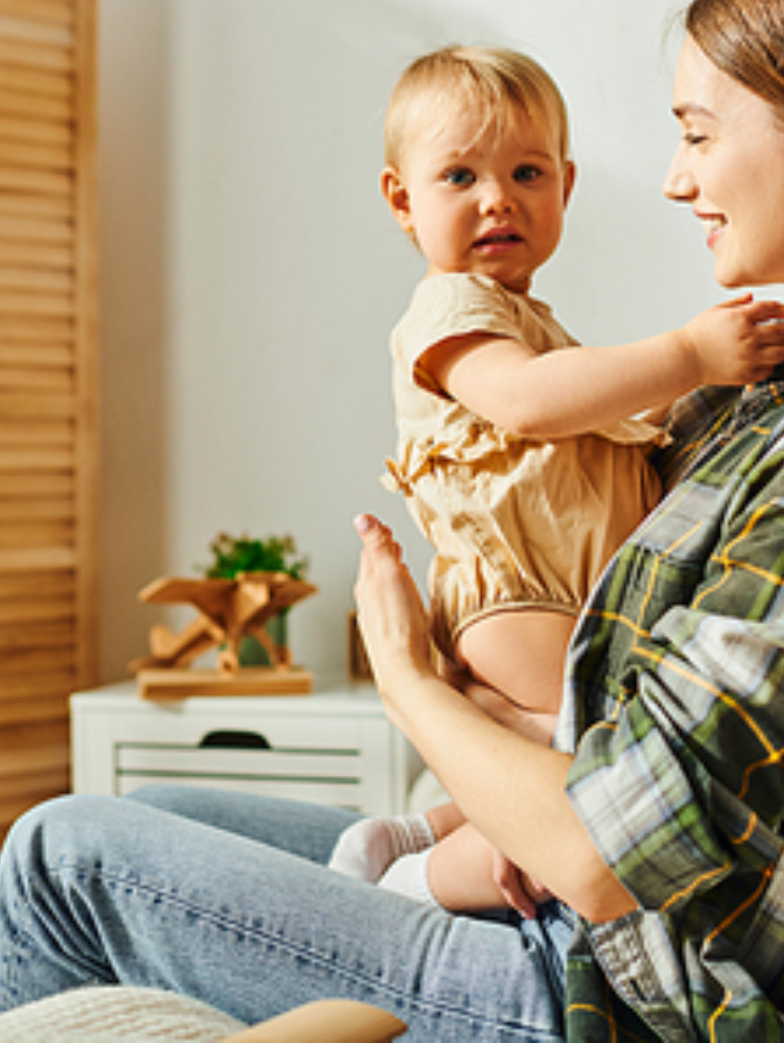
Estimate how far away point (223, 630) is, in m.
2.420
